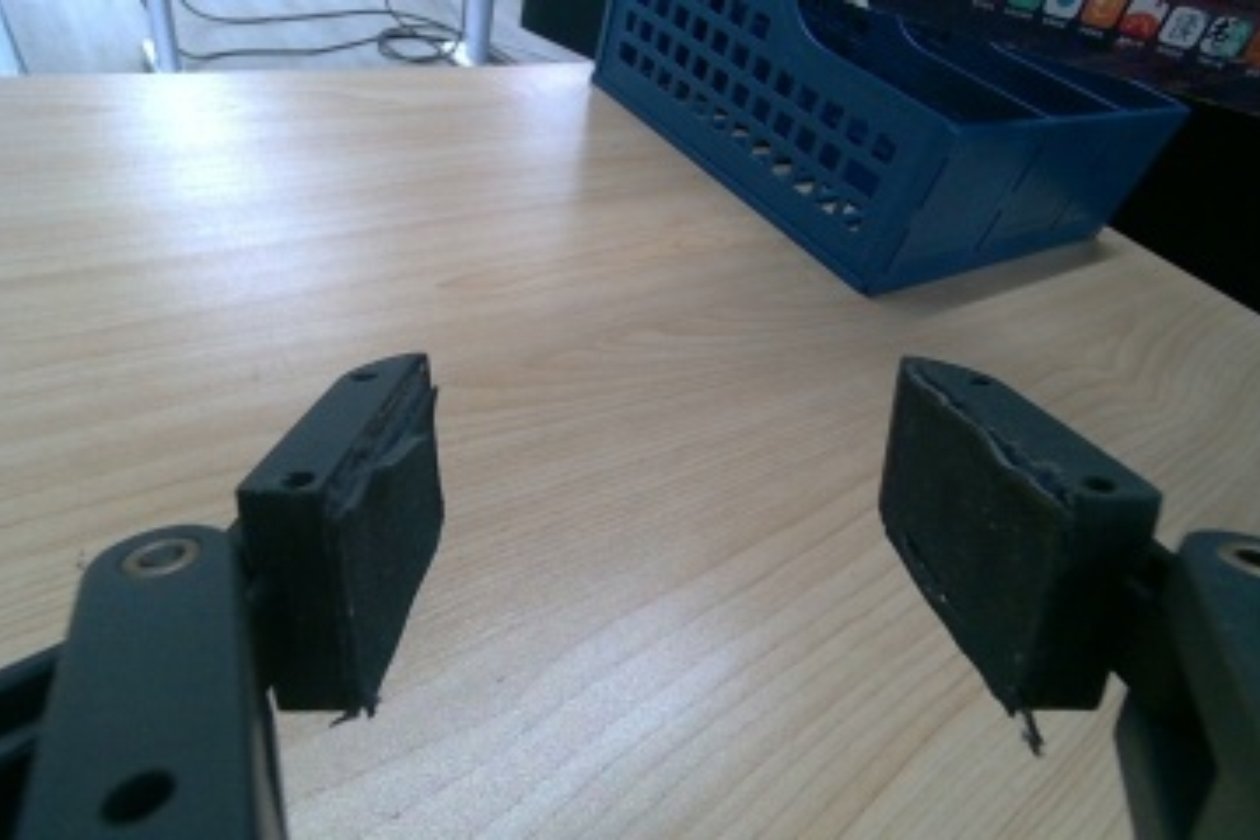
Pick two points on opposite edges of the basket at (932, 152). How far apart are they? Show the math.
Actual size ≈ 34.4 cm
Edge pixels: (596, 75), (1109, 219)
Size in the image = √((1109 − 596)² + (219 − 75)²) = 533 px
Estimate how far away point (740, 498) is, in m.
0.26
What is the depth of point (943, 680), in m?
0.22
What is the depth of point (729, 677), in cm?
20.9
